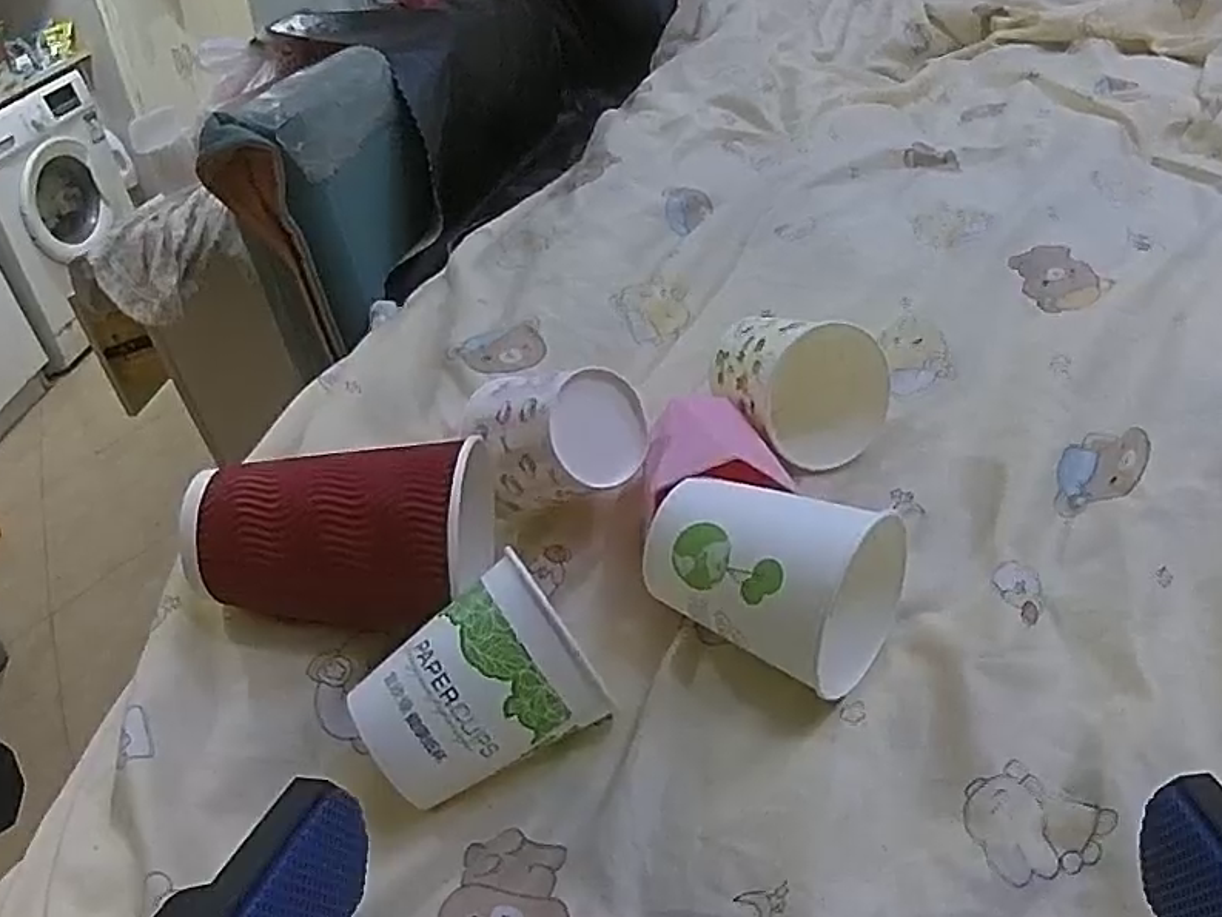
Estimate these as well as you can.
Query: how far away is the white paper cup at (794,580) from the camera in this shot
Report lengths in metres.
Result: about 0.319 metres
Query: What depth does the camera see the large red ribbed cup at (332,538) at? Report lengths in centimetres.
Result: about 34.9 centimetres
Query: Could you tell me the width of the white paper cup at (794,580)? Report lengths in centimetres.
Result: about 5.8 centimetres
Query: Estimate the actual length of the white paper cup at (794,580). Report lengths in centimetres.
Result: about 9.7 centimetres
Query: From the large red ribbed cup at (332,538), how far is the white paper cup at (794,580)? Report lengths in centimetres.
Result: about 18.3 centimetres
